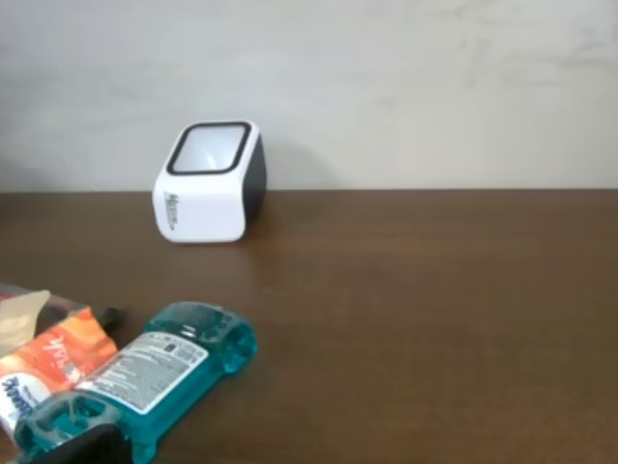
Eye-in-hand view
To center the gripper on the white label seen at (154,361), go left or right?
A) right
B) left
B

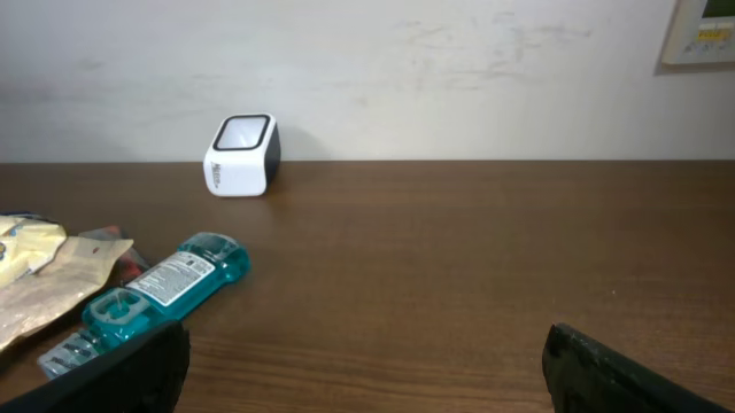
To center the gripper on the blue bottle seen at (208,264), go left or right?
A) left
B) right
A

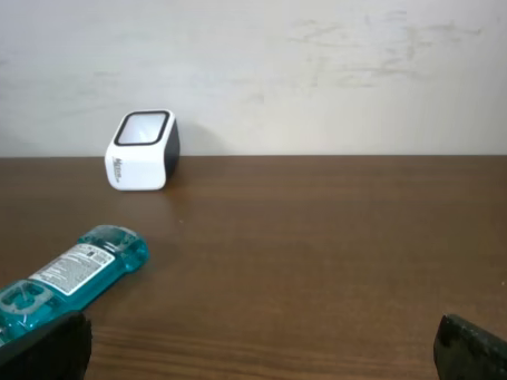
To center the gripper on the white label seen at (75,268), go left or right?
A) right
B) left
B

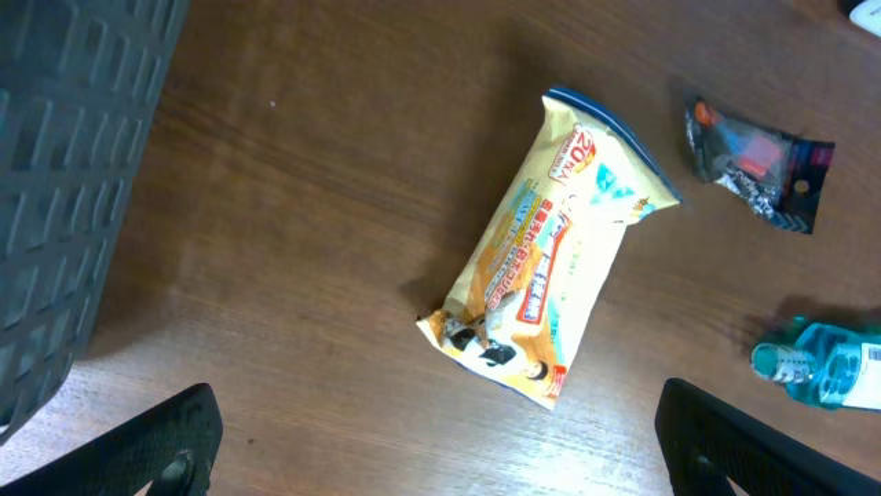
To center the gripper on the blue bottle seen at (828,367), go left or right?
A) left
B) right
B

